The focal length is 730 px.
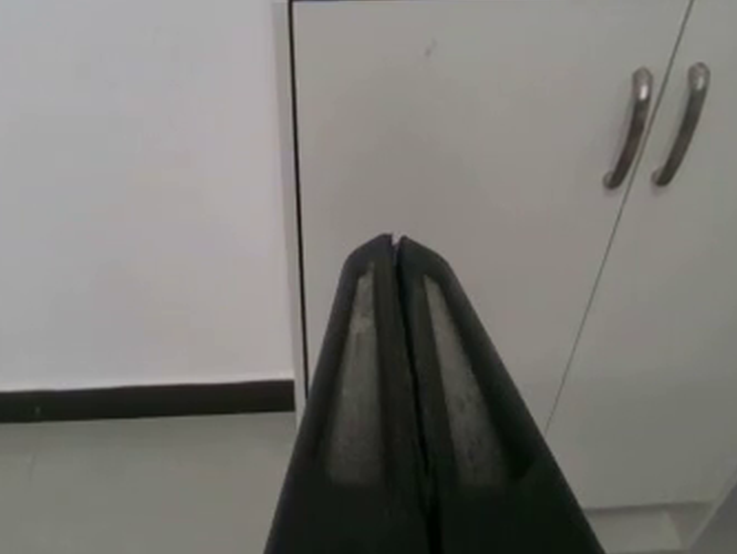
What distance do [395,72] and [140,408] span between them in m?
0.843

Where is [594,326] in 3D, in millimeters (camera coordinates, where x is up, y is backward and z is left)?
(-47, -684, -209)

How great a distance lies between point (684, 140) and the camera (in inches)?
21.07

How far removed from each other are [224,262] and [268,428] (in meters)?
0.328

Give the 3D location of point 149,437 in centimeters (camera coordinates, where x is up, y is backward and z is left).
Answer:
(-25.5, -112.9, 34.9)

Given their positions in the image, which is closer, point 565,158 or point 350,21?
point 350,21

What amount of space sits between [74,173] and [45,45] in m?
0.159

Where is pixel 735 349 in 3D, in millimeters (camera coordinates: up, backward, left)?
(-72, -730, -362)

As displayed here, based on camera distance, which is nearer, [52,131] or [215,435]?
[52,131]

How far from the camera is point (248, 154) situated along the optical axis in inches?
33.52

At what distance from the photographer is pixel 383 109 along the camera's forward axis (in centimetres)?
48.7

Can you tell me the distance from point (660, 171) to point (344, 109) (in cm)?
25.0

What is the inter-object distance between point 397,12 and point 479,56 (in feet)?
0.210

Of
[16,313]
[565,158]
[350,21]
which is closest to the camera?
[350,21]

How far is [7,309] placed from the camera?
977 millimetres

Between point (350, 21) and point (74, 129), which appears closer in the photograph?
point (350, 21)

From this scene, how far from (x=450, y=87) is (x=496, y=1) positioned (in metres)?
0.061

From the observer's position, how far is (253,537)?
1.032 meters

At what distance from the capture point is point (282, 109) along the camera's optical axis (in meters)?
0.464

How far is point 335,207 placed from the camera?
0.535 metres

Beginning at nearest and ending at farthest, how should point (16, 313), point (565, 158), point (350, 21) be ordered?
1. point (350, 21)
2. point (565, 158)
3. point (16, 313)

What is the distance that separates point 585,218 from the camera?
1.923 ft

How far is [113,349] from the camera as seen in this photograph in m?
1.051
